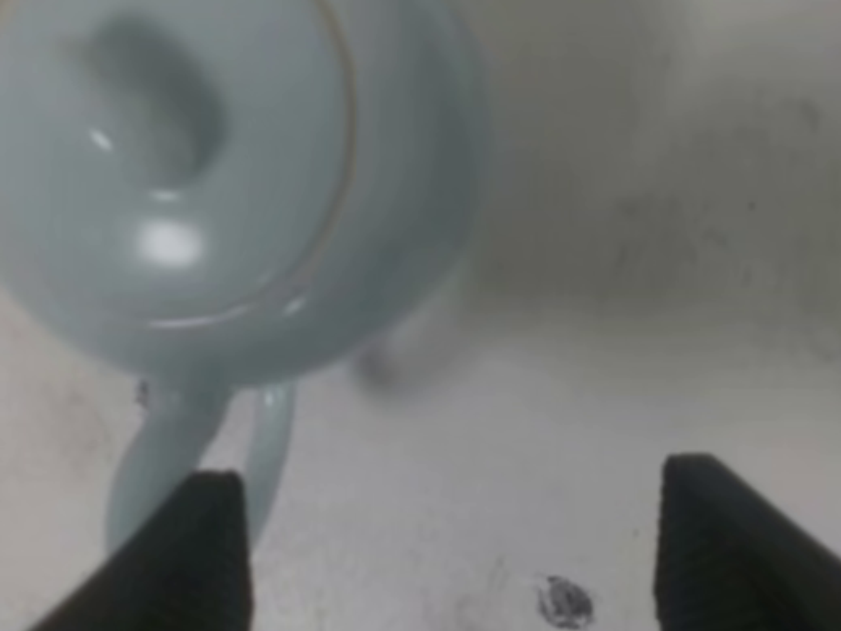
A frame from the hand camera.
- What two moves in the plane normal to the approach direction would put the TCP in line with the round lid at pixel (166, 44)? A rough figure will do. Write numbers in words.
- Three centimetres to the left; five centimetres up
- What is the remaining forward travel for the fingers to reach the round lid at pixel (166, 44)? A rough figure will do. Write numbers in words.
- Two centimetres
